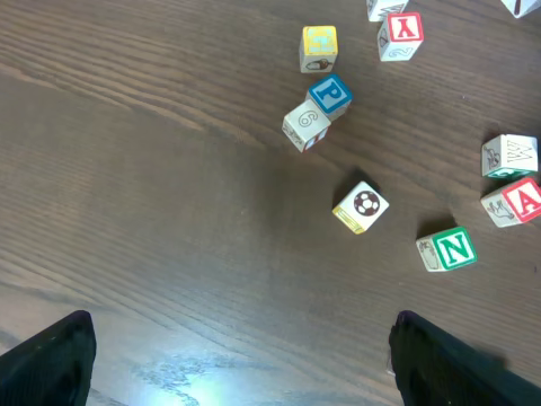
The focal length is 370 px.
The distance between the lens and pixel column 77, row 77 is 14 inches.
In this image, the depth of pixel column 311, row 165 is roughly 14 inches.
Relative to the camera, pixel column 506, row 108 sits at a depth of 14 inches.
The estimated depth of pixel column 176, row 174 from the camera is 13 inches.
Pixel column 498, row 387 and pixel column 275, row 288 are 10 inches apart.
As for pixel column 517, row 88 and pixel column 498, row 387, the farther away is pixel column 517, row 88.
From where the picture was taken, pixel column 275, row 288 is about 13 inches away.
